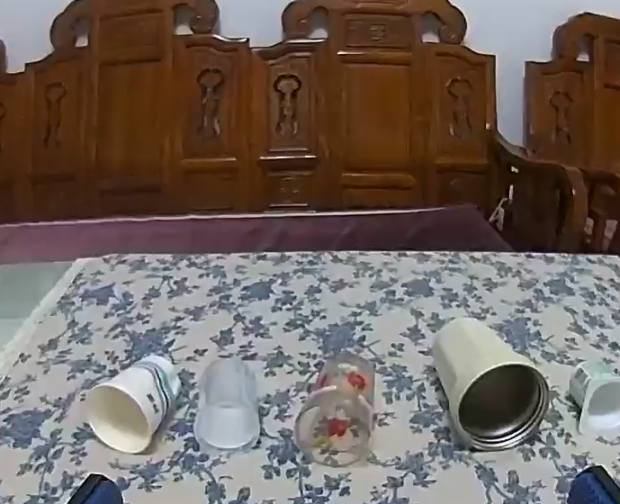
<question>Quick one: pixel x=395, y=153 or pixel x=387, y=488, which is farther out from the camera?</question>
<answer>Pixel x=395, y=153</answer>
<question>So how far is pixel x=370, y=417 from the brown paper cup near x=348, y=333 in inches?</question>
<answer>Can't see any brown paper cup</answer>
<question>Distance from camera: which is greater, pixel x=435, y=392 or pixel x=572, y=82?</question>
<answer>Pixel x=572, y=82</answer>
<question>Give a pixel on the cream steel tumbler, and its distance along the optical axis in inches.</question>
<answer>x=490, y=384, 19.0 inches</answer>
<question>Do you have the white paper cup in sight?</question>
<answer>Yes</answer>
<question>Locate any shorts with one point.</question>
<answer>Shorts not found</answer>
<question>Find a small white-and-green cup and give the pixel.</question>
<answer>x=603, y=398</answer>
